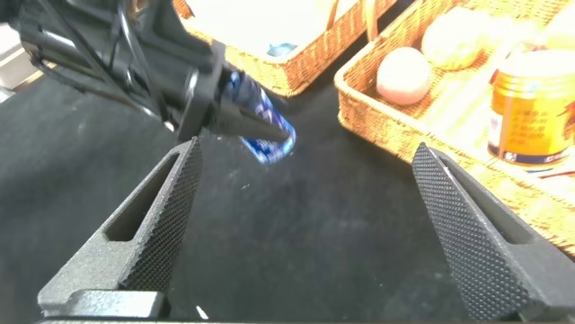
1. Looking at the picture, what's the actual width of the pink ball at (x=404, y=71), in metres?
Around 0.065 metres
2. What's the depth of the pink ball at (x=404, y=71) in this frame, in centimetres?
Around 34.9 centimetres
